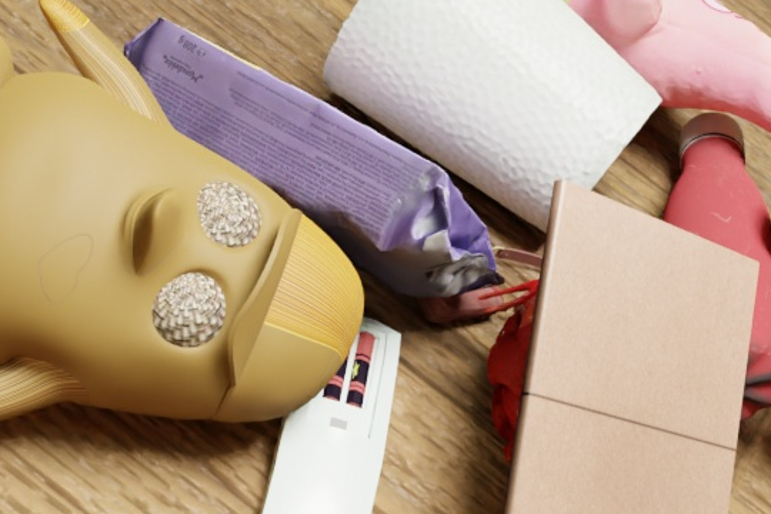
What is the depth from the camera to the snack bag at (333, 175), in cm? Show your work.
Edge pixels: (148, 26), (490, 286)
Real span parallel to the image plane ~ 21.7 cm
Apparent span = sqrt((490 - 148)**2 + (286 - 26)**2) = 430 px
Focal length ~ 1310 px
Depth = focal length * real span / apparent span = 1310 * 21.7 / 430 = 66.1 cm
